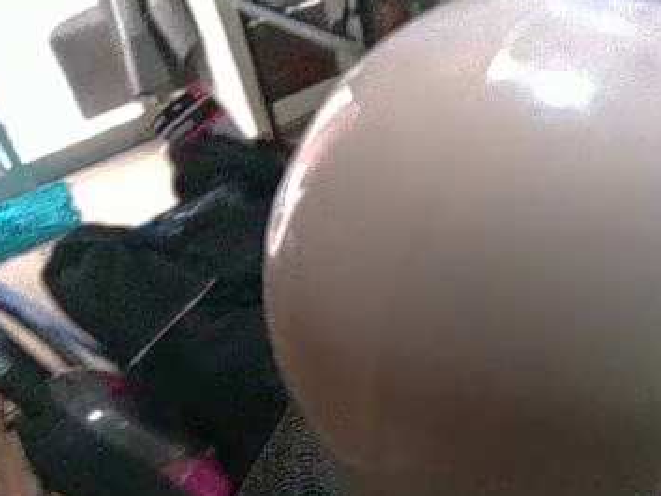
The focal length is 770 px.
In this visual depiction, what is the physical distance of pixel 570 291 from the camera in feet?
0.169

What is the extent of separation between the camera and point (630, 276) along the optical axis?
51 mm

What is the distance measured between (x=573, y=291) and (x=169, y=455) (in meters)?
0.964

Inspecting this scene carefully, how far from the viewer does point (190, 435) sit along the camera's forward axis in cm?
98.1

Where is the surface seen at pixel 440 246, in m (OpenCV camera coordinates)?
(0.008, 0.000, 0.054)

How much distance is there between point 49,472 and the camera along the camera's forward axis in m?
0.912

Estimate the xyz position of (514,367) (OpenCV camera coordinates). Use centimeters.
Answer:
(1.3, 0.9, 5.4)

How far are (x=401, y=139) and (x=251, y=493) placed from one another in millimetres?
36

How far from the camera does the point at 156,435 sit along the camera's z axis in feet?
3.123

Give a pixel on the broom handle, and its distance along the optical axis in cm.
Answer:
(534, 292), 5.2 cm

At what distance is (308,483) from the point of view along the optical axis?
6.4 cm

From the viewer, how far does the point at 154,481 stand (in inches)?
37.23

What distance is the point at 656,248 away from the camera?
1.99 inches
